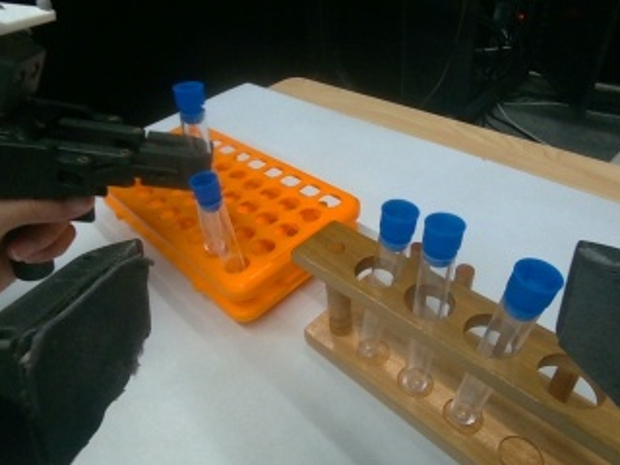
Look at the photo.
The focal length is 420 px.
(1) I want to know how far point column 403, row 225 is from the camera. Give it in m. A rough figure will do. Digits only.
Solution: 0.18
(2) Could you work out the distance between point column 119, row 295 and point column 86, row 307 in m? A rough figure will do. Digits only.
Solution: 0.01
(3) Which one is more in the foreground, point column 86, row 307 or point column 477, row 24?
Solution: point column 86, row 307
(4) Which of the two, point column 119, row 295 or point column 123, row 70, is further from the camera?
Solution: point column 123, row 70
